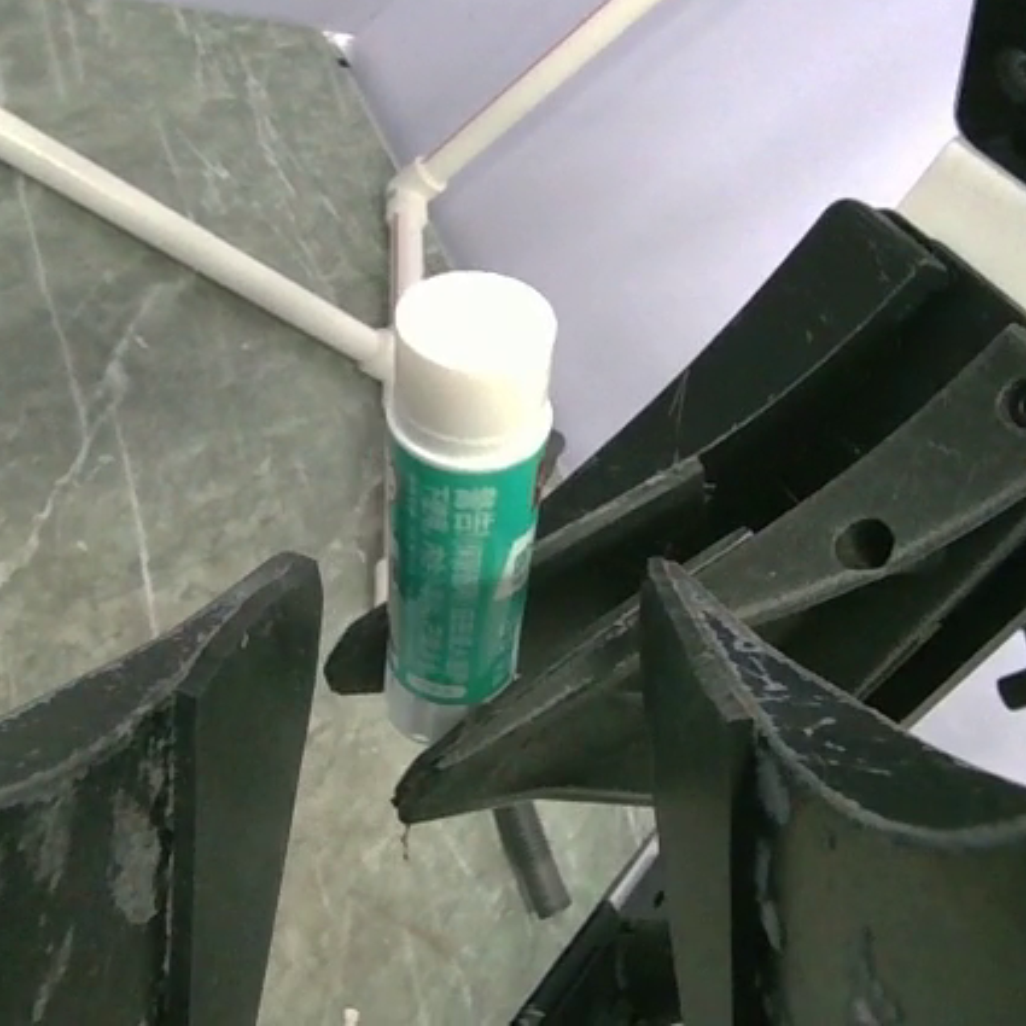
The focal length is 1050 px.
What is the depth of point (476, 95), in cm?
91.7
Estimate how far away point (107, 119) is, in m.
0.668
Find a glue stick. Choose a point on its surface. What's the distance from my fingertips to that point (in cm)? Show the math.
Where the fingertips would meet: pixel (480, 576), depth ≈ 14.9 cm
Glue stick: pixel (471, 356), depth ≈ 11.1 cm
Ahead = object depth - fingertip depth = 11.1 - 14.9 = -3.8 cm
Right of the fingertips ≈ 0.1 cm
Down from the fingertips ≈ -2.8 cm
Total distance = √(ahead² + right² + down²) = √((-3.8)² + 0.1² + (-2.8)²) = 4.7 cm
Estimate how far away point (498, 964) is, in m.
0.612
